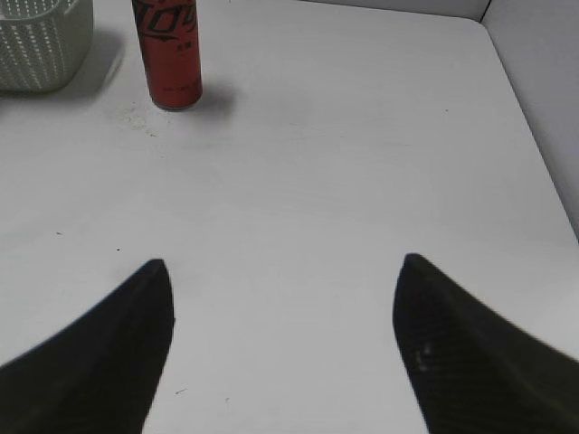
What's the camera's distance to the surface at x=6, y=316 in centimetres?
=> Close to 31.8 cm.
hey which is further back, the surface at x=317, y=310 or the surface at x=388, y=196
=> I think the surface at x=388, y=196.
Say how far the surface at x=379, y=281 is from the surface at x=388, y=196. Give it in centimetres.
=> That's roughly 9.2 cm.
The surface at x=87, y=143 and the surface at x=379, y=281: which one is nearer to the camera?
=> The surface at x=379, y=281, it seems.
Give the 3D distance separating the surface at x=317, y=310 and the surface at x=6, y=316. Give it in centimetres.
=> It comes to 22.3 cm.
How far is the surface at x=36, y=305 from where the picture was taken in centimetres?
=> The surface at x=36, y=305 sits about 32.6 cm away.
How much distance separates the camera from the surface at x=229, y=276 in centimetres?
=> 35.3 cm, roughly.
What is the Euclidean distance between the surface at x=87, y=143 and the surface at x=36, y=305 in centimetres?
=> Roughly 16.5 cm.
